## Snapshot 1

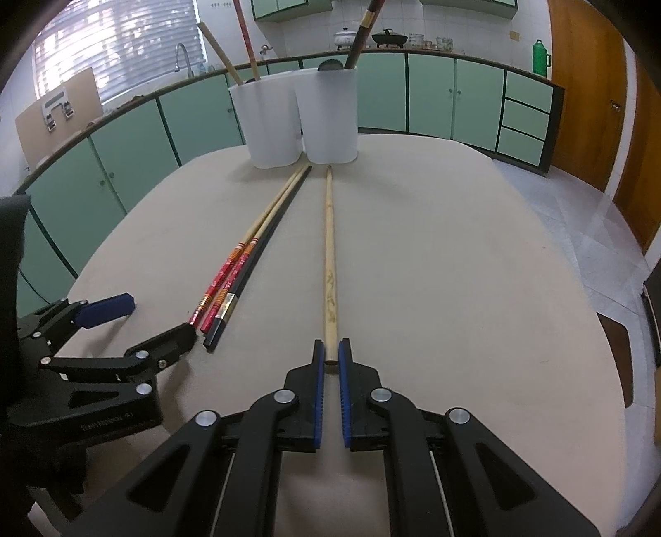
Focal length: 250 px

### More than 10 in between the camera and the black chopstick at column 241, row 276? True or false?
False

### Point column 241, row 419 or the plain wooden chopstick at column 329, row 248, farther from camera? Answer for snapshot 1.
The plain wooden chopstick at column 329, row 248

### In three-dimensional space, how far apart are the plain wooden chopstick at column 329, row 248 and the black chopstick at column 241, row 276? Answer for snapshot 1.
2.5 in

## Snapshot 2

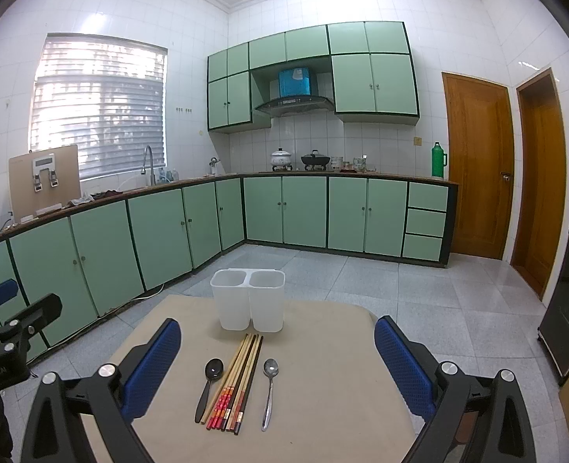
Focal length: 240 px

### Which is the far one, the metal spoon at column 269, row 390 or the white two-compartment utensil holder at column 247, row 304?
The white two-compartment utensil holder

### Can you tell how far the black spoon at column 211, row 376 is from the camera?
13.6 in

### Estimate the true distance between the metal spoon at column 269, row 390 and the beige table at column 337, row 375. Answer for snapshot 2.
4.8 in

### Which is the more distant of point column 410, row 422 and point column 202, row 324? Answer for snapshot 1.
Point column 202, row 324

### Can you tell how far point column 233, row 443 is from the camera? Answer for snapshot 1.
2.4 in

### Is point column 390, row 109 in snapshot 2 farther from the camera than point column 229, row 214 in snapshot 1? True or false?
True

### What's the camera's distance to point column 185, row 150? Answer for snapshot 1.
45.7 in

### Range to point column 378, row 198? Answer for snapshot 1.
8.8 in

